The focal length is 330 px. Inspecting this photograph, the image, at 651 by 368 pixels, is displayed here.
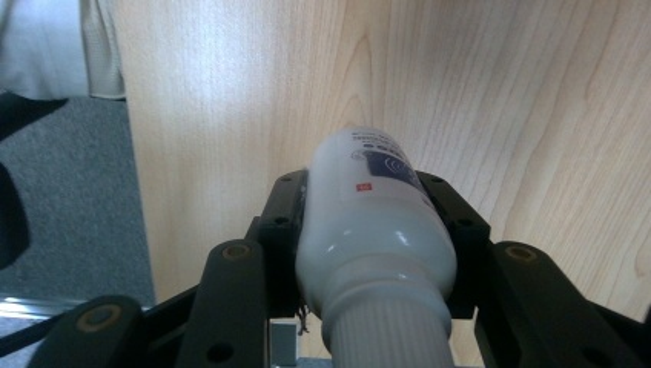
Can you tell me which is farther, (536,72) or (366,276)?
(536,72)

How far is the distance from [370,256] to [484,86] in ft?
0.52

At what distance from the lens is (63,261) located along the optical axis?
0.93 meters

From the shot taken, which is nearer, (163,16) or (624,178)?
(163,16)

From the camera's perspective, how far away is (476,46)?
6.85 inches

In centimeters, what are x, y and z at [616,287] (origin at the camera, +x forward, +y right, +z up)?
(24.7, 21.7, -7.7)

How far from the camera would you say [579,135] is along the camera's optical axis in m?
0.20

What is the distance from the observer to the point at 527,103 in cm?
18.7

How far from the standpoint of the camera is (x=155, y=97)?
0.18 metres

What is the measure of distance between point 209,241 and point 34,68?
0.542 ft

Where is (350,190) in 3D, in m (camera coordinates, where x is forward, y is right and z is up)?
(0.075, 0.006, -0.002)

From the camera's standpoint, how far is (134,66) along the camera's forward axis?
0.17 meters

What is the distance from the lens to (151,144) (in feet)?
0.63

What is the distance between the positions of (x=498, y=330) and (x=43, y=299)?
1316 mm

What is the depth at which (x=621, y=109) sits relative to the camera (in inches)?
7.46

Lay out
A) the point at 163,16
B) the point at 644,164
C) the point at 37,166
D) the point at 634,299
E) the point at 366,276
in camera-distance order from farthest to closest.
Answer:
1. the point at 37,166
2. the point at 634,299
3. the point at 644,164
4. the point at 163,16
5. the point at 366,276

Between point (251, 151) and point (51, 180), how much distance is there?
0.90 meters
